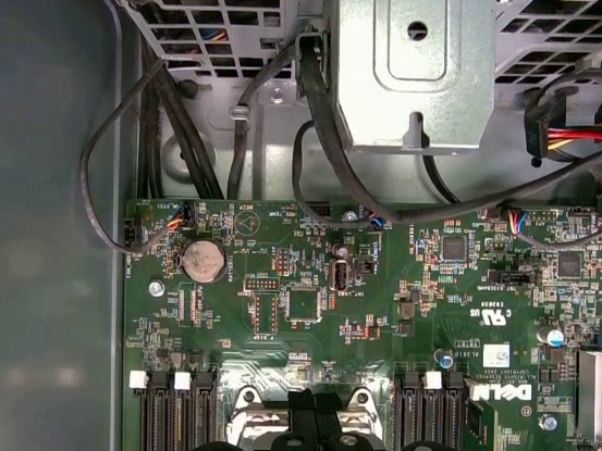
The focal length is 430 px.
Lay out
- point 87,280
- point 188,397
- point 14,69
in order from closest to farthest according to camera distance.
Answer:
point 14,69, point 87,280, point 188,397

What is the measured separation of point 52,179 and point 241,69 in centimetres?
10.2

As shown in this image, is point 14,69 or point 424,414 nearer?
point 14,69

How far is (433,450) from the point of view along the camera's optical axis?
0.104 m

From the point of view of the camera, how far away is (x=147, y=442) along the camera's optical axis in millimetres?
201

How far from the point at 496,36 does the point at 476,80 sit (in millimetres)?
55

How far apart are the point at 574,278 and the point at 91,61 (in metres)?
0.246

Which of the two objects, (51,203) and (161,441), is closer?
(51,203)

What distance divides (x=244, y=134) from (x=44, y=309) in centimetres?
12.7

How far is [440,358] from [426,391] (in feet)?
0.058

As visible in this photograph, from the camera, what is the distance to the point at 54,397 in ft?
0.491

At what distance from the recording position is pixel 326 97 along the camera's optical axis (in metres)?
0.141

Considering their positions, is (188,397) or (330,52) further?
(188,397)

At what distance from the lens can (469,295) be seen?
214mm

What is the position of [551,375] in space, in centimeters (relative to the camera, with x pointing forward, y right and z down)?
(21.1, 12.3, 7.4)

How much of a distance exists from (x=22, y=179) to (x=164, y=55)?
3.58 inches

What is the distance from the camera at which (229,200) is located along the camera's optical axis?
0.694 feet

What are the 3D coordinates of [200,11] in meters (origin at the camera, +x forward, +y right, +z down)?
(0.157, -0.036, -0.078)

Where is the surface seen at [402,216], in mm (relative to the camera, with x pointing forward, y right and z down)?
(199, 46, -4)

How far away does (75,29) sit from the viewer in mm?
165

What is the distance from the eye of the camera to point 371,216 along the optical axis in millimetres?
192

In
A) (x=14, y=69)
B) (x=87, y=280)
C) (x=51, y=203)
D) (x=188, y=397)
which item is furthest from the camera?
(x=188, y=397)

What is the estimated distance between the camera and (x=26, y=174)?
0.437 feet
